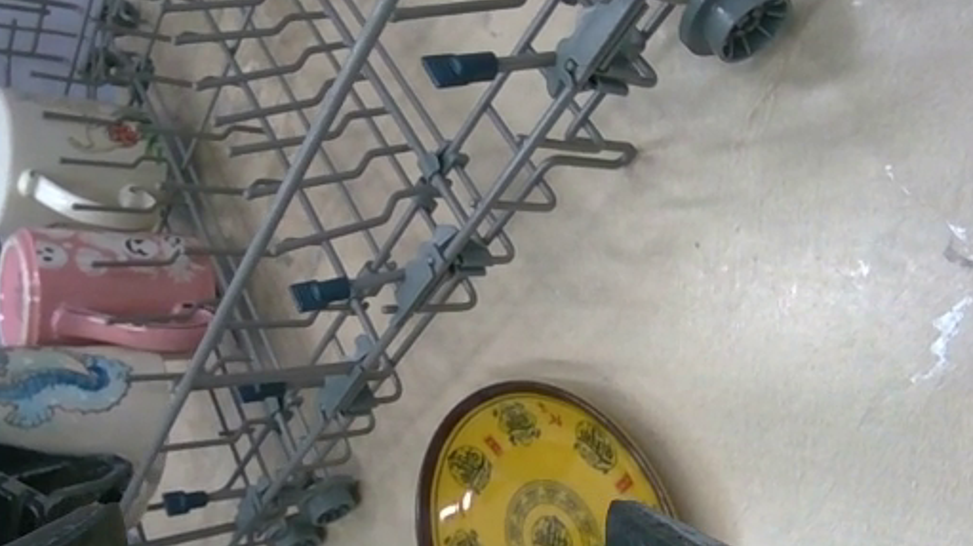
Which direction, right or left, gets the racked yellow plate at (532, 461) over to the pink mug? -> left
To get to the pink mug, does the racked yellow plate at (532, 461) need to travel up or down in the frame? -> up
